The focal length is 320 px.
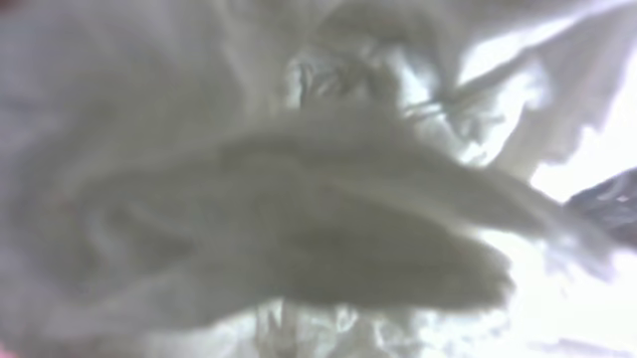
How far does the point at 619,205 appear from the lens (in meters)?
0.243

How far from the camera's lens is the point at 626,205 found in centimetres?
24.3
